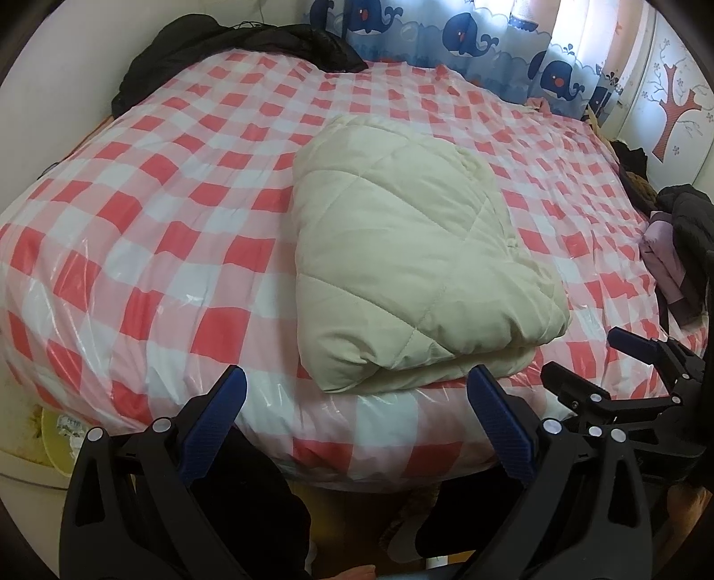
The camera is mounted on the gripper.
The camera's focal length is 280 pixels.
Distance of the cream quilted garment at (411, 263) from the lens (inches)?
Around 6.4in

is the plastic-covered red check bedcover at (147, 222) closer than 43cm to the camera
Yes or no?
Yes

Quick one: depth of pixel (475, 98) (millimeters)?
Around 721mm

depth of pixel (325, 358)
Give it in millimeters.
Around 157mm

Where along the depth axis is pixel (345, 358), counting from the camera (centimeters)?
Around 15.3cm

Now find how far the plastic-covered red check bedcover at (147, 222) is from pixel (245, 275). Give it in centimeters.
Around 16.5cm

